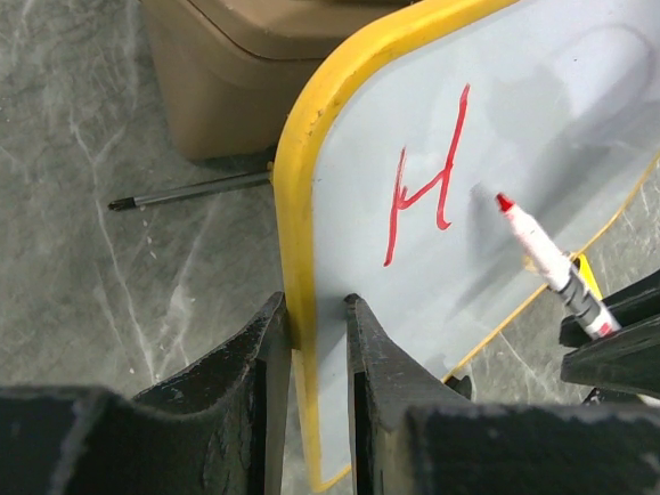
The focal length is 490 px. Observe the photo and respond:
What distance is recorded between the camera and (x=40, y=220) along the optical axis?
0.275 m

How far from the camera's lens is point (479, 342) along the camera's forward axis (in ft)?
1.000

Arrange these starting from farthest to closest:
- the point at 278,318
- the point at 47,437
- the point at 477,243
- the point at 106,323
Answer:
the point at 106,323
the point at 477,243
the point at 278,318
the point at 47,437

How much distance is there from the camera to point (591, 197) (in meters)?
0.262

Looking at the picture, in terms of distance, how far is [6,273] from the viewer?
0.264m

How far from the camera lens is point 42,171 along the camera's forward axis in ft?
0.914

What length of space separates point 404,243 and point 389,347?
4.9 centimetres

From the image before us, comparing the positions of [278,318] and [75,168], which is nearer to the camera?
[278,318]

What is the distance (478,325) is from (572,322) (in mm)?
91

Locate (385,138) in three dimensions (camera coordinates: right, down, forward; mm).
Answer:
(12, -24, 107)

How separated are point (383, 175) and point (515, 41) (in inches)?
1.81

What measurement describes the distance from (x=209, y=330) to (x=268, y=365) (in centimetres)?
22.4

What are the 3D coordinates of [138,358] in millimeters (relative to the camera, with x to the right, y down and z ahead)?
(-110, 64, 284)

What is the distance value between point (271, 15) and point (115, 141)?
19.2 centimetres

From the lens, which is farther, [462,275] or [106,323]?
[106,323]

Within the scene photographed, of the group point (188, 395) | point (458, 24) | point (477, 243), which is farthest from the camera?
point (477, 243)

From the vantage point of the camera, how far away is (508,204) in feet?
0.503

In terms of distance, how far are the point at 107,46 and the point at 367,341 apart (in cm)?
28.6

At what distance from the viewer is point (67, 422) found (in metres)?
0.033

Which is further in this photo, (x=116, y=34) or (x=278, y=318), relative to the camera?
(x=116, y=34)

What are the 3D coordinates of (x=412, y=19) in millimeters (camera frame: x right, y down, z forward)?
(15, -42, 91)

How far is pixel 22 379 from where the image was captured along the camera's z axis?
0.852 feet

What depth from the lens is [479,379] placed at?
1.245 ft
